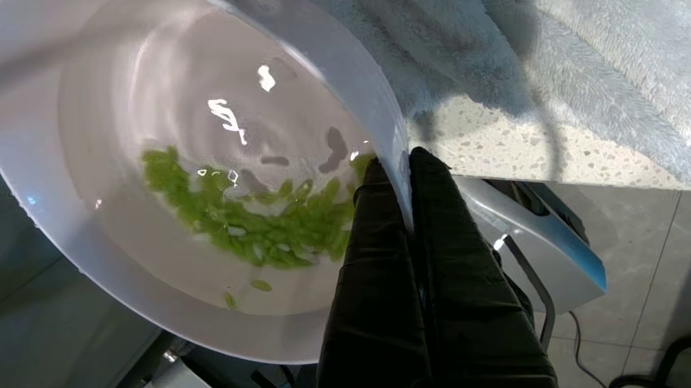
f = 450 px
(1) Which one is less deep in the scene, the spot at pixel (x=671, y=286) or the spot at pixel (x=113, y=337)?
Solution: the spot at pixel (x=113, y=337)
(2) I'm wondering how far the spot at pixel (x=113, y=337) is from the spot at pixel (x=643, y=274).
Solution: 1.36 m
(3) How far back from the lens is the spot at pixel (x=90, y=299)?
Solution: 0.86 m
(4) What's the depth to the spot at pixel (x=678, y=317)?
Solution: 1.26 m
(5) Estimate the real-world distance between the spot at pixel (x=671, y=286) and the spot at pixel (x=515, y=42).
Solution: 1.38 m
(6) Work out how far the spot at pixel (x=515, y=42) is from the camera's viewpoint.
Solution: 0.20 m
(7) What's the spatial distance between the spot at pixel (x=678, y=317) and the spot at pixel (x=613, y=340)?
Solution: 0.20 m
